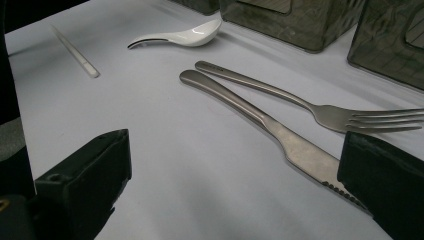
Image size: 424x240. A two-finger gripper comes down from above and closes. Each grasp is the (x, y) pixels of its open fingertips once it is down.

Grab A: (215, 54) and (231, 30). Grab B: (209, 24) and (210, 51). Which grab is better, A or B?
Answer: B

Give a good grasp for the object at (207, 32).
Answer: [[170, 58], [189, 27]]

